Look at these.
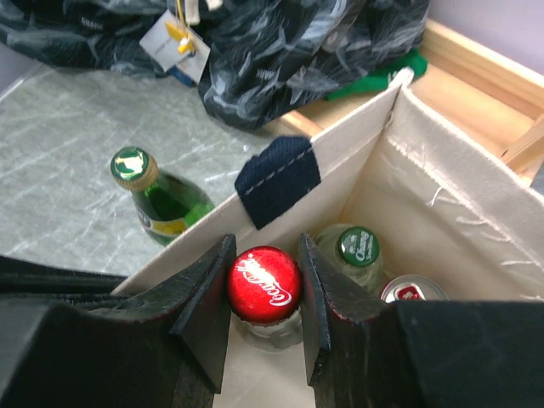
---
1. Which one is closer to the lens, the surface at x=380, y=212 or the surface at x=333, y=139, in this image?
The closer one is the surface at x=333, y=139.
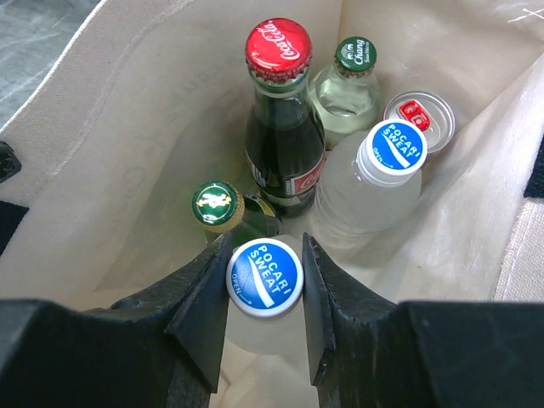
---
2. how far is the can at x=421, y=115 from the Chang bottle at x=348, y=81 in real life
About 6.2 centimetres, straight-line.
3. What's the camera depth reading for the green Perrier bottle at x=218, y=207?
17.9 centimetres or so.
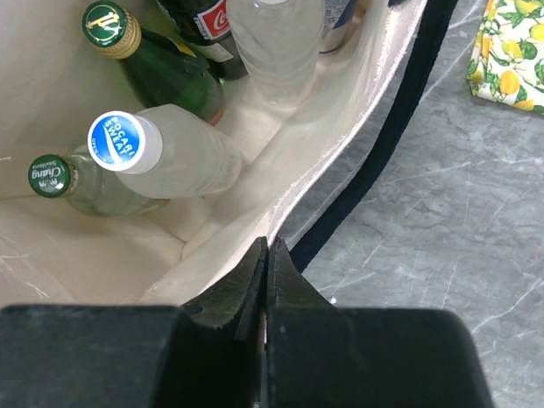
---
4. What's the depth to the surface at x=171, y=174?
Maybe 20.5 centimetres.
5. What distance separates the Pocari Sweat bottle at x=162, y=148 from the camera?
Approximately 18.5 centimetres.
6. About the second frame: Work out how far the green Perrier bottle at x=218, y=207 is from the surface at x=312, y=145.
It comes to 7.0 centimetres.
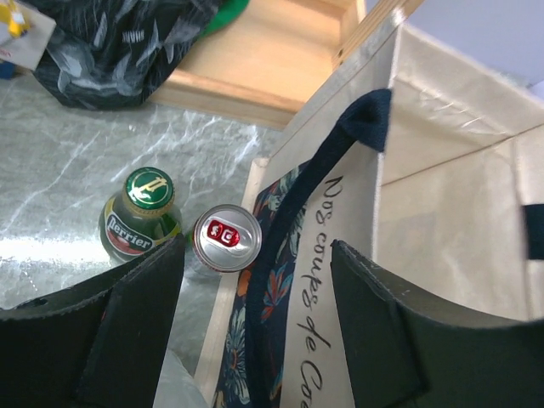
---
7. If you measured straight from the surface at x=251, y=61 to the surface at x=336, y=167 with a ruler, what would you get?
They're about 30.2 centimetres apart.
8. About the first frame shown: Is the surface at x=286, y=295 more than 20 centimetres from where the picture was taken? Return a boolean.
False
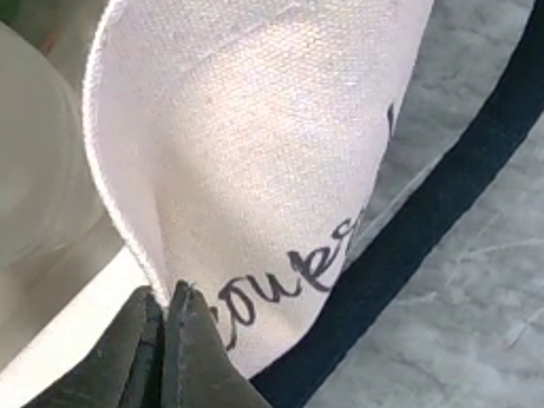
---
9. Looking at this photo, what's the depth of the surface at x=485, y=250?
About 35.0 centimetres from the camera.
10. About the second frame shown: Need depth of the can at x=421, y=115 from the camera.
Depth: 24.4 centimetres.
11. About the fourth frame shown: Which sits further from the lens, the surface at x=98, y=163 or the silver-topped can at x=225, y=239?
The surface at x=98, y=163 is more distant.
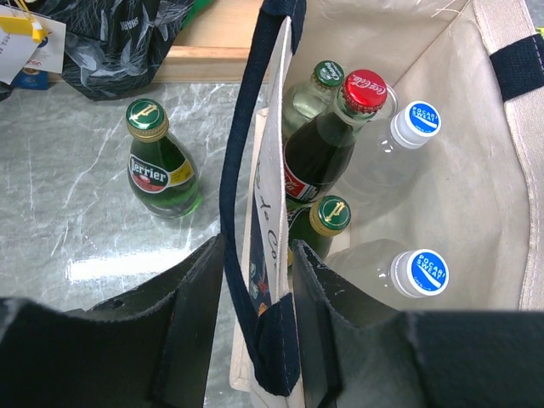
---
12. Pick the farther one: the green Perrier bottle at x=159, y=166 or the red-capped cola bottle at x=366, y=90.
Farther: the green Perrier bottle
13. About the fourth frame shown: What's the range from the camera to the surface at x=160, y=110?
It's about 39.1 centimetres away.
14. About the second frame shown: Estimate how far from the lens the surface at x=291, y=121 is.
Looks like 17.8 centimetres.
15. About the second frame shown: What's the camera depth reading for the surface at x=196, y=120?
It's about 21.3 centimetres away.
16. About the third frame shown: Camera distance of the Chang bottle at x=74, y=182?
Looks like 22.1 centimetres.
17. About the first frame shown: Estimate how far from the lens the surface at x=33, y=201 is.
About 41.1 centimetres.
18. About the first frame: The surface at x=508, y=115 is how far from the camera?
Approximately 43.6 centimetres.
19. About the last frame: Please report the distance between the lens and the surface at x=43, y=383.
It's 3.9 centimetres away.
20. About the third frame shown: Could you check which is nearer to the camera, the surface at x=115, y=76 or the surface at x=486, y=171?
That would be the surface at x=115, y=76.
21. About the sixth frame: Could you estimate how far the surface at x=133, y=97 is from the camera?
It's about 42.9 centimetres away.
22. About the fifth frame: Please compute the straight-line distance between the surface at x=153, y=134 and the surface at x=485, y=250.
Approximately 24.2 centimetres.
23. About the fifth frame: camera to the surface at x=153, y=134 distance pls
I'd estimate 13.6 centimetres.
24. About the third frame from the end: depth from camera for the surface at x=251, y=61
44.9 centimetres from the camera.
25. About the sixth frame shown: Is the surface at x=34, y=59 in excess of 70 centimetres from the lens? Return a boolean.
False
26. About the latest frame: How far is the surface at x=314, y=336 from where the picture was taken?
It's roughly 7.7 centimetres from the lens.
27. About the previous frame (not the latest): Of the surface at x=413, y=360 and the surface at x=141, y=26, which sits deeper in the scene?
The farther one is the surface at x=413, y=360.
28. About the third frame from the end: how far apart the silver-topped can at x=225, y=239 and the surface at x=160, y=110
22.2 centimetres
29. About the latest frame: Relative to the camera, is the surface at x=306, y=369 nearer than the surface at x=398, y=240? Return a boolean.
True
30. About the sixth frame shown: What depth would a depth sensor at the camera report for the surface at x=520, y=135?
Somewhere near 22.3 centimetres.
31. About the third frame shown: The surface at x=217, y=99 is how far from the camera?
Maybe 31.9 centimetres.
